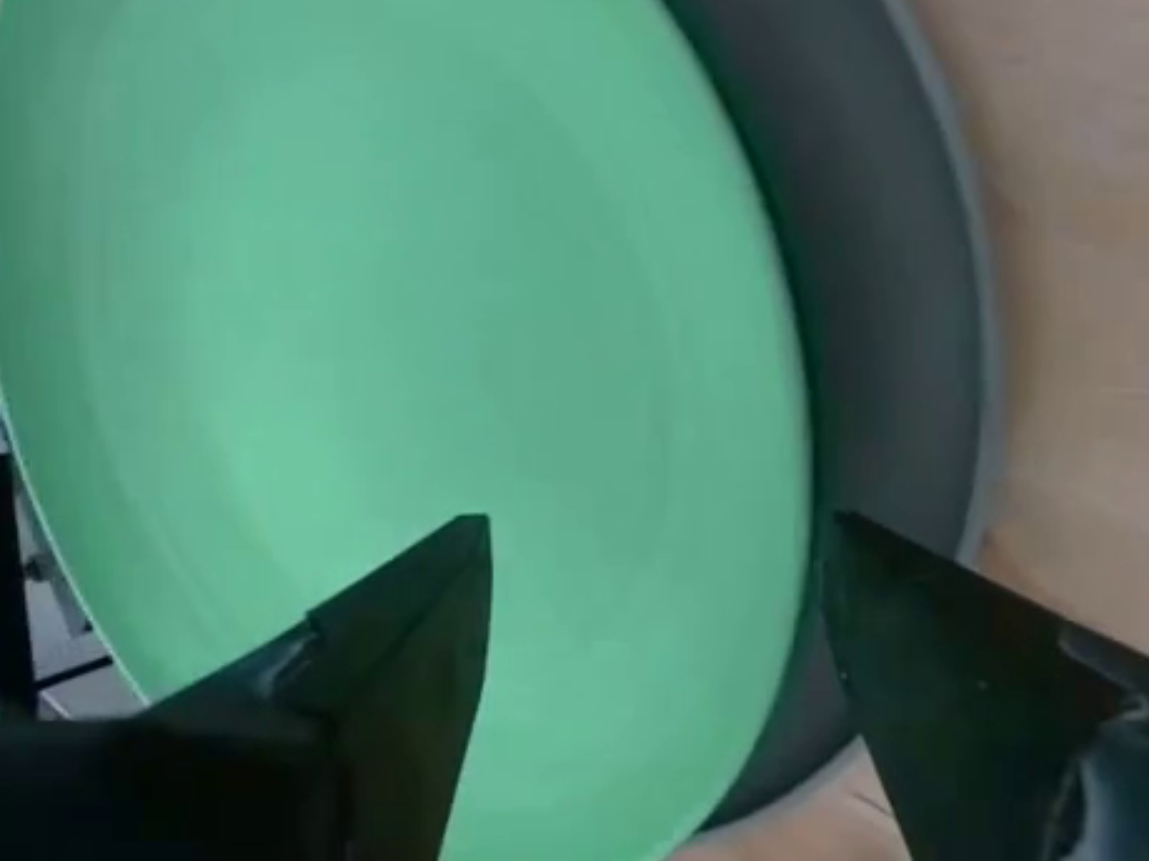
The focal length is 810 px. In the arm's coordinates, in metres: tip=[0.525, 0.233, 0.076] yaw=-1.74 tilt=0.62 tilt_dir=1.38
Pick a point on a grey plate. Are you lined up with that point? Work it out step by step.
Grey plate: at (934, 389)
Where the gripper would land if lowered straight down: (824, 413)
Offset right in the image ≈ 0.019 m
Offset up in the image ≈ 0.007 m
Image right, in the arm's axes = (cos(yaw), sin(yaw)) = (cos(-1.74), sin(-1.74)) = (-0.168, -0.986)
Image up, in the arm's axes = (-sin(yaw), cos(yaw)) = (0.986, -0.168)
Move = offset right × image right + offset up × image up = 0.019 × (-0.168, -0.986) + 0.007 × (0.986, -0.168) = (0.004, -0.020) m
Goal = tip + move = (0.525, 0.233) + (0.004, -0.020) = (0.529, 0.213) m
Distance to move = √(0.004² + (-0.020)²) = 0.02040 m
Lined up (within 0.02 m)? 0.02040 ≥ 0.02, so no
